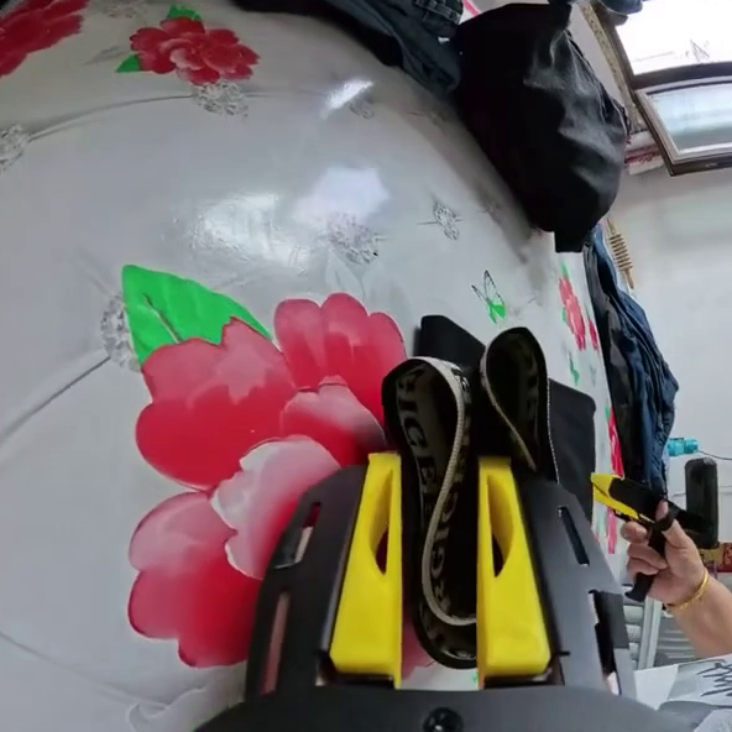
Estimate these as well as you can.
Let me know the depth of pixel (637, 209). Use inches.
Answer: 55.6 inches
How far is pixel (581, 370) from pixel (637, 209), in inches?
Answer: 65.3 inches
pixel (140, 438) further than 2.5 inches from cam
Yes or no?
Answer: Yes
Which is farther away in this picture, pixel (581, 370) or pixel (678, 304)?
Answer: Pixel (678, 304)
Checking: how far is pixel (403, 144) from my camera right now, in inches?
Answer: 10.0 inches
distance pixel (140, 438) and pixel (403, 144)
Use inches.
Answer: 10.4 inches
Tell me which of pixel (638, 355) and pixel (148, 466) is more distant from the lens.
Answer: Pixel (638, 355)
